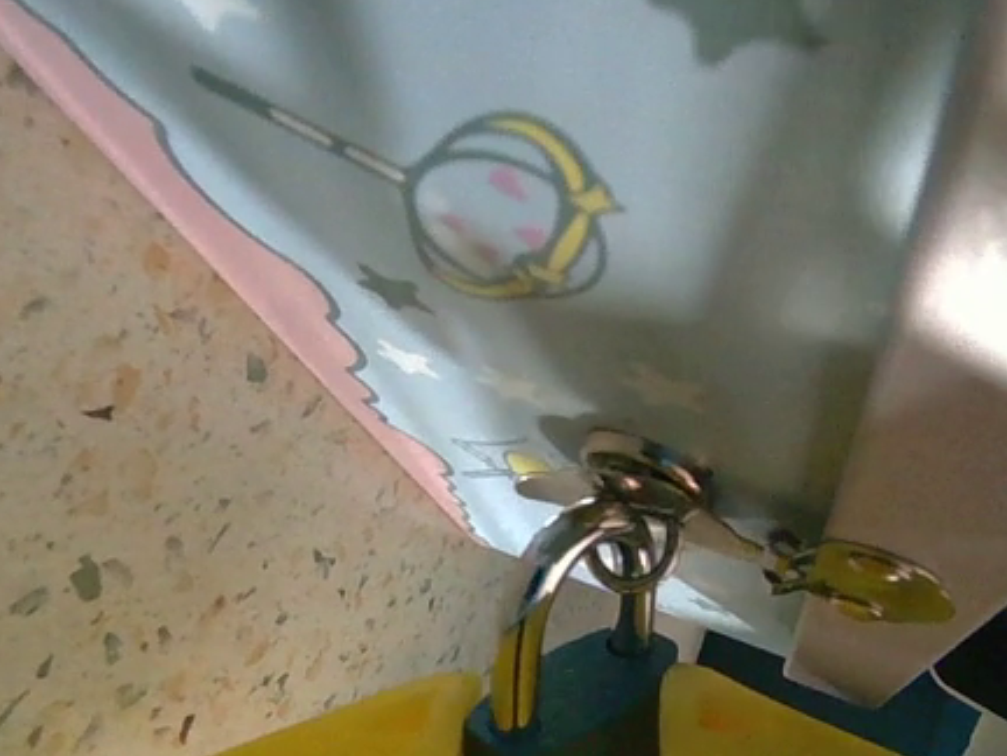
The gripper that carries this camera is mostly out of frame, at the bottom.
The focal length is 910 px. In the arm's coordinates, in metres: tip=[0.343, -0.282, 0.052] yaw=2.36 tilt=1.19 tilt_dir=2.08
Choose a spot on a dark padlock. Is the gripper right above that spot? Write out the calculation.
Dark padlock: at (562, 736)
Where the gripper would land: (242, 593)
Gap right in the image: about -0.007 m, ignoring height (the point only appears right of the landing spot because of the viewpoint)
Gap up in the image: about 0.011 m, ignoring height (the point only appears below the landing spot because of the viewpoint)
Image right, in the arm's axes = (cos(yaw), sin(yaw)) = (cos(2.36), sin(2.36)) = (-0.710, 0.704)
Image up, in the arm's axes = (-sin(yaw), cos(yaw)) = (-0.704, -0.710)
Move = gap right * image right + gap up * image up = -0.007 * (-0.710, 0.704) + 0.011 * (-0.704, -0.710) = (-0.003, -0.013) m
Target = tip + move = (0.343, -0.282) + (-0.003, -0.013) = (0.340, -0.295) m
Length of the move = sqrt((-0.003)^2 + (-0.013)^2) = 0.013 m
Lined up (within 0.02 m)? 0.013 < 0.02, so yes
